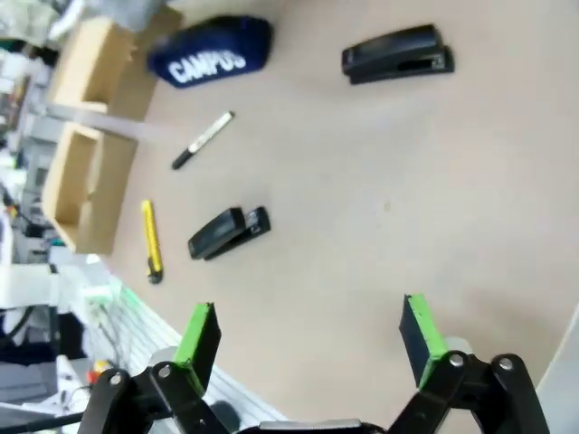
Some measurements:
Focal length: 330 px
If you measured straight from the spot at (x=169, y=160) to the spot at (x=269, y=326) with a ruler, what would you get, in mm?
Approx. 320 mm.
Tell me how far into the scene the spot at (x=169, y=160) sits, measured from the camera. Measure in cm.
Approx. 52 cm.
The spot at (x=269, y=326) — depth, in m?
Approx. 0.39 m.
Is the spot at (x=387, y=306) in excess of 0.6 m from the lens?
No.
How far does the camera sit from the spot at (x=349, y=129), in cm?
Approx. 35 cm.
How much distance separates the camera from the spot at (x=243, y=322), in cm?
Approx. 41 cm.
